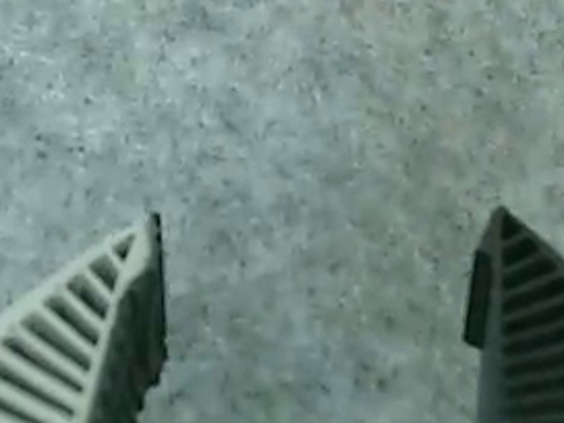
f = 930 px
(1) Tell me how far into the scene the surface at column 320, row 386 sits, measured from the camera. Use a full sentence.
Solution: From the lens, the surface at column 320, row 386 is about 16.2 cm away.
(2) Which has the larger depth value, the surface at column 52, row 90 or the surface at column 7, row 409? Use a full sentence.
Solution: Between the surface at column 7, row 409 and the surface at column 52, row 90, the one that lies farther from the camera is the surface at column 52, row 90.
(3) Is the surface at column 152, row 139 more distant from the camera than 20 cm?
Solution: no
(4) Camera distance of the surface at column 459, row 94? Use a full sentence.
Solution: From where the picture was taken, the surface at column 459, row 94 is about 17.9 cm away.
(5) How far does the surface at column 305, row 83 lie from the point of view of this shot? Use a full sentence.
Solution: The image puts the surface at column 305, row 83 at a depth of 17.0 cm.
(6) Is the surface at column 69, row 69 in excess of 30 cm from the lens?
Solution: no
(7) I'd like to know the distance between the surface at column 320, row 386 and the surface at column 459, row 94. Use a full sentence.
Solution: The straight-line distance between the surface at column 320, row 386 and the surface at column 459, row 94 is 6.1 cm.
